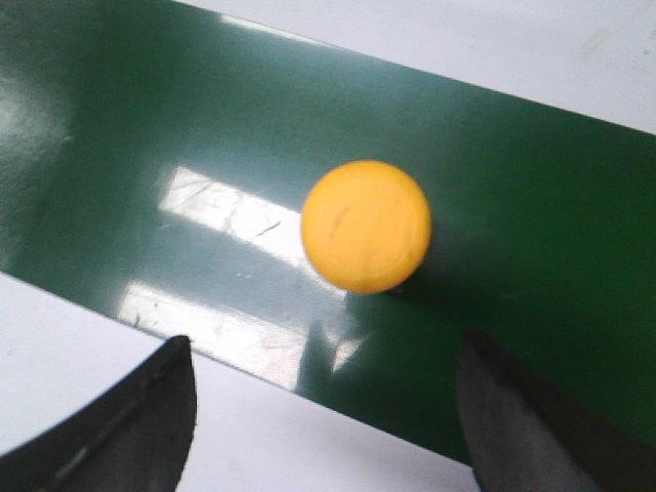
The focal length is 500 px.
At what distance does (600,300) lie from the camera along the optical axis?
0.20 metres

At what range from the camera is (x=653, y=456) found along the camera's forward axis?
6.9cm

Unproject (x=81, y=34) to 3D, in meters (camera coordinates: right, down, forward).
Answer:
(-0.119, -0.098, 0.249)

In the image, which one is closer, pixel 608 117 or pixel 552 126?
pixel 552 126

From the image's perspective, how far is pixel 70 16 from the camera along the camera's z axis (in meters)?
0.25

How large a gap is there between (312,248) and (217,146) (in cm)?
9.8

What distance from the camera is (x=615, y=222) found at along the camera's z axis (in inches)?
7.92

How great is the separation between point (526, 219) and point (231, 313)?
13.0cm

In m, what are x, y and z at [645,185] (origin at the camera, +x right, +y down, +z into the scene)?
(0.126, -0.019, 0.201)

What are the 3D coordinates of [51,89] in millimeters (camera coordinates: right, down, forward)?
(-133, -70, 248)

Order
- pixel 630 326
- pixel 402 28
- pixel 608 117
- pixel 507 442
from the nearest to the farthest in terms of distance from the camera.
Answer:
pixel 507 442
pixel 630 326
pixel 608 117
pixel 402 28

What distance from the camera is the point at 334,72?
22.4 cm

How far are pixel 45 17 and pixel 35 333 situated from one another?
182 mm

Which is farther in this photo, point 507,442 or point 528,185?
point 528,185

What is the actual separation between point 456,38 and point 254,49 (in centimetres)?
12.6

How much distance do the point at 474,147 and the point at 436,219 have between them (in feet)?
0.11

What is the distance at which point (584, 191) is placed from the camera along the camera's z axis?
0.20 metres

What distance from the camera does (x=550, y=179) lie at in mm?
206

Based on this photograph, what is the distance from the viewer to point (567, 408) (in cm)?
8.2

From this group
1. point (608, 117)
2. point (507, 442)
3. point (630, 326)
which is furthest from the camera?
point (608, 117)

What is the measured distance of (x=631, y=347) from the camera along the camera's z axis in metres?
0.20

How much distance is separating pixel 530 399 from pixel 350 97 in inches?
6.46

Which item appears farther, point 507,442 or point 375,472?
point 375,472
